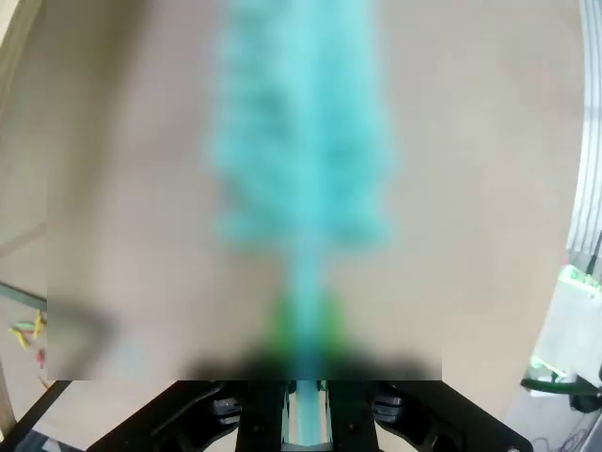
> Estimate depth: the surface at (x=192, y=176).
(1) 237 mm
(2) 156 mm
(1) 237 mm
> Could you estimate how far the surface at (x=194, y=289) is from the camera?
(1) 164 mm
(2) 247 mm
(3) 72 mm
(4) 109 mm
(2) 247 mm
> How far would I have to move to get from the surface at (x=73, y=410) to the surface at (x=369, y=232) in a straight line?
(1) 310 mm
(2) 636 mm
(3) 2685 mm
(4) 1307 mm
(1) 310 mm
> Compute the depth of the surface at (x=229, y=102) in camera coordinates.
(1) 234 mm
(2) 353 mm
(1) 234 mm
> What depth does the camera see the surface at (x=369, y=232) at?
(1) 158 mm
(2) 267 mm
(2) 267 mm
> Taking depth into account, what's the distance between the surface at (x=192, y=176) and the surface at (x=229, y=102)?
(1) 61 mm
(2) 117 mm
(1) 61 mm
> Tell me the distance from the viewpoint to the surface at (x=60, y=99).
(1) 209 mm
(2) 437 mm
(1) 209 mm
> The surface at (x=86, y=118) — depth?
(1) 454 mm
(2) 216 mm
(2) 216 mm
